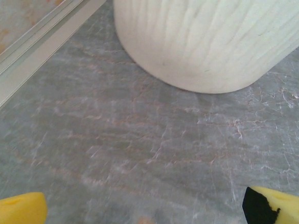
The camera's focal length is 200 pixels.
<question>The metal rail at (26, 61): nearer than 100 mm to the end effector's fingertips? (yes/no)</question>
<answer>No</answer>
